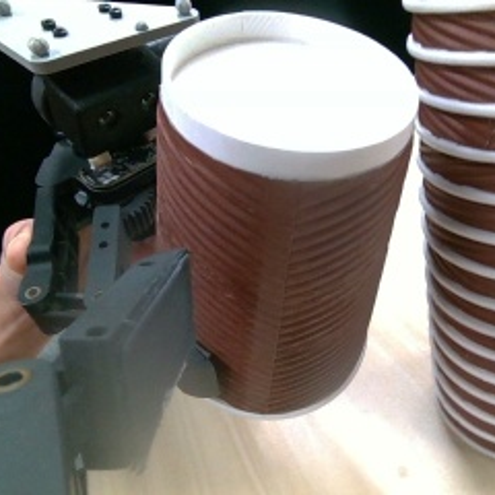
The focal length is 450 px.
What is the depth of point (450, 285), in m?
0.180
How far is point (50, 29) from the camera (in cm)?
15.7
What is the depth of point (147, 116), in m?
0.185
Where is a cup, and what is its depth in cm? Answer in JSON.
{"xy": [289, 97], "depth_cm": 10.6}
